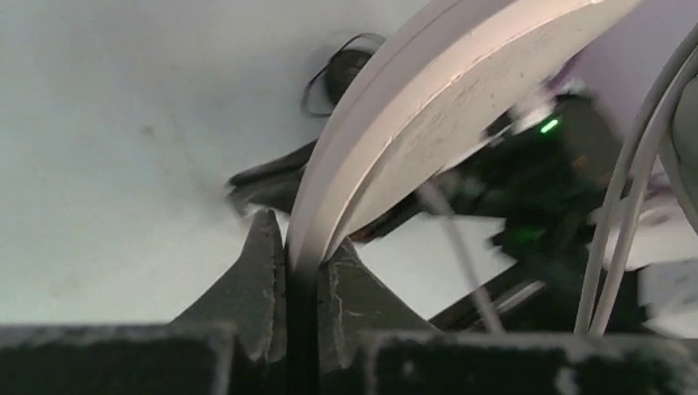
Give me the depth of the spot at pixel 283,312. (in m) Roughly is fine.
0.08 m

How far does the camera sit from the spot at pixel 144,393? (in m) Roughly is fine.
0.03 m

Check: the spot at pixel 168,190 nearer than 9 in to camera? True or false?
false

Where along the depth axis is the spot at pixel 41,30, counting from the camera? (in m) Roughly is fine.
0.46 m

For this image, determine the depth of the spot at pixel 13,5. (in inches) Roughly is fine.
18 in

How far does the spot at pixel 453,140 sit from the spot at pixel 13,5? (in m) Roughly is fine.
0.48 m

